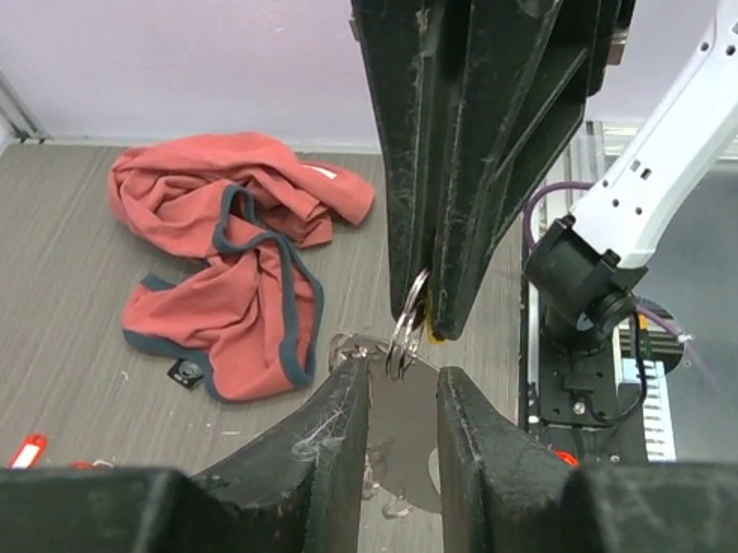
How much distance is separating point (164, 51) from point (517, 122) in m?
0.721

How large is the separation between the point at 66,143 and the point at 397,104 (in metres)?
0.837

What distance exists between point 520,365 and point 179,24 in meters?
0.553

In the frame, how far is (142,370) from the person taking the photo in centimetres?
60.7

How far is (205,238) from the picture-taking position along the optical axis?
622 mm

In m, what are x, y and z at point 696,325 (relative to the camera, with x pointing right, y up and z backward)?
(0.322, -0.048, -0.555)

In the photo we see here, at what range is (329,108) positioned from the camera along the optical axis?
30.60 inches

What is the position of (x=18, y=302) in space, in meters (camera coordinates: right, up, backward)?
(-0.391, -0.030, -0.680)

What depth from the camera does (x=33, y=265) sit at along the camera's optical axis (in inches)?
27.93

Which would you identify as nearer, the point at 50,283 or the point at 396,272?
the point at 396,272

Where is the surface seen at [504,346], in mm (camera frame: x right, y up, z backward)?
(133, -69, -571)

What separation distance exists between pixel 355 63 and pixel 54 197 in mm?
416

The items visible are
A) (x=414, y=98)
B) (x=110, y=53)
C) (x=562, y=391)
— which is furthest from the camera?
(x=110, y=53)

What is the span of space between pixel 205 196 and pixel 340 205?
5.62 inches

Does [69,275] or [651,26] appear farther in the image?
[69,275]

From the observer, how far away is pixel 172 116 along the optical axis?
0.834 meters

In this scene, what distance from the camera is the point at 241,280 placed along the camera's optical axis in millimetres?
600

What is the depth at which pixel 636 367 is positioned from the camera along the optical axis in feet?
1.752

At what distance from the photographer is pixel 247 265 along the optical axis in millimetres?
609

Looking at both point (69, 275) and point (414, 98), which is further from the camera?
point (69, 275)

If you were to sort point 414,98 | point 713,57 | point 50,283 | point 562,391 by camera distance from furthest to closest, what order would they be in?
point 50,283 → point 562,391 → point 713,57 → point 414,98

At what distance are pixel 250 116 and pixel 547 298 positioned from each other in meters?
0.506

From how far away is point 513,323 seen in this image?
584mm
